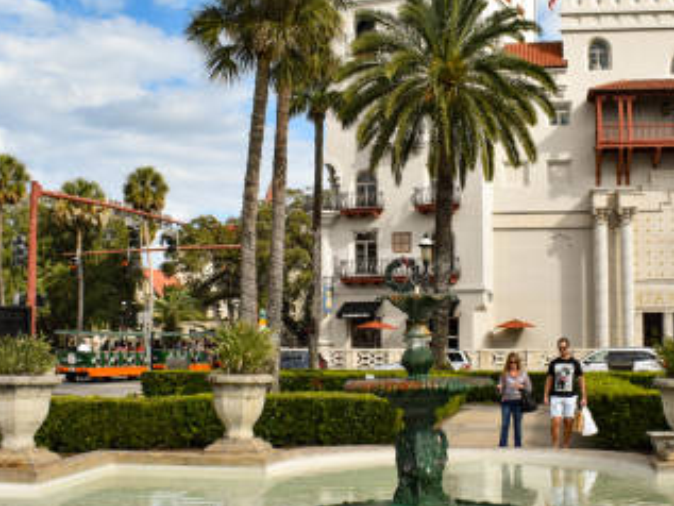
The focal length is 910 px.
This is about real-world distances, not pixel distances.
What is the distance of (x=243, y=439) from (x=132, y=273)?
48.4 meters

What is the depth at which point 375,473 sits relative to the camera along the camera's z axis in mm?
13061

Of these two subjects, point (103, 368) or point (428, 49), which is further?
point (103, 368)

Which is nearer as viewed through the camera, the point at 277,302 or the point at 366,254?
the point at 277,302

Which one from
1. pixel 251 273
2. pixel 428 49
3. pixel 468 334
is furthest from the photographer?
pixel 468 334

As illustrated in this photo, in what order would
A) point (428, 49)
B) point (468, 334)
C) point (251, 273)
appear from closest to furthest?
point (251, 273), point (428, 49), point (468, 334)

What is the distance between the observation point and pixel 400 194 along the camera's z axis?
42.0 metres

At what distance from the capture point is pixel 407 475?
785cm

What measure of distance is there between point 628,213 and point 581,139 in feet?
13.5

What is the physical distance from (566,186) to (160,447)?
98.4 feet

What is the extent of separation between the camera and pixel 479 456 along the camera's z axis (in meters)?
14.2

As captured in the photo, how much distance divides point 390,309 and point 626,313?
34.7 ft

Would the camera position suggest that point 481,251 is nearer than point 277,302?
No

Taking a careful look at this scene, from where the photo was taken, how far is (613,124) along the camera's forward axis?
132 ft

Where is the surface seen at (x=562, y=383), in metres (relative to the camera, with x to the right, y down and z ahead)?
(3.52, 2.04, 13.97)

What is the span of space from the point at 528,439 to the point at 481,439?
2.98 ft

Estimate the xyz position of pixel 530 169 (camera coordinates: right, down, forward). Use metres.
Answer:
(8.97, -3.89, 41.48)

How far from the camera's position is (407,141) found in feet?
89.1

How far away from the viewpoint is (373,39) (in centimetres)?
2674

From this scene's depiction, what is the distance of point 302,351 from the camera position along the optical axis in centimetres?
3940

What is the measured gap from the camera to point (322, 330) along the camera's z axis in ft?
138

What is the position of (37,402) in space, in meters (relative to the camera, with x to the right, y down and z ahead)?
(-3.97, 1.99, 12.38)

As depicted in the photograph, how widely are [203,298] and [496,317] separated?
21012 millimetres
